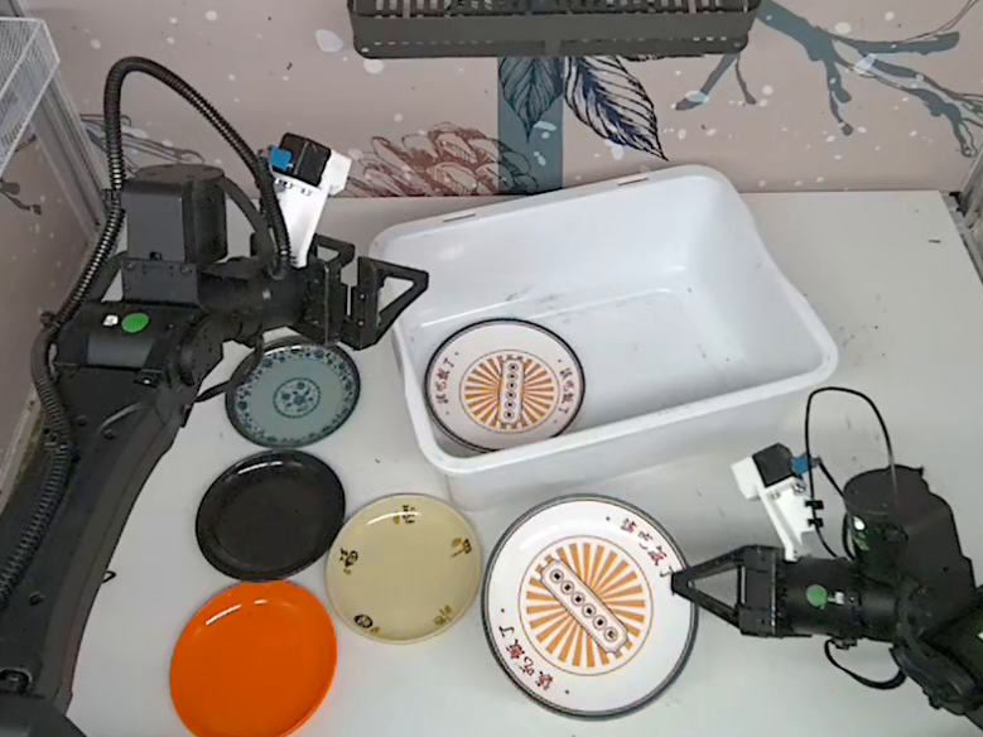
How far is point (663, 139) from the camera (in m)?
1.213
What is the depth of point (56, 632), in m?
0.501
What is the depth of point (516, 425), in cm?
99.9
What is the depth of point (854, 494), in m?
0.653
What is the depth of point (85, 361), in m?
0.536
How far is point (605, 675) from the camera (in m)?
0.744
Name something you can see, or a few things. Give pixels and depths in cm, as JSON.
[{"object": "white plate orange sunburst", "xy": [483, 428], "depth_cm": 100.3}, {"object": "black plate", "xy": [259, 516], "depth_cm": 92.8}]
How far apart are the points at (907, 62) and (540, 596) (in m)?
0.781
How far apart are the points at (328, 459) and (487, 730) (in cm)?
32.3
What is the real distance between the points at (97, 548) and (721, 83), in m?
0.911
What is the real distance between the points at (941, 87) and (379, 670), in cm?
94.2
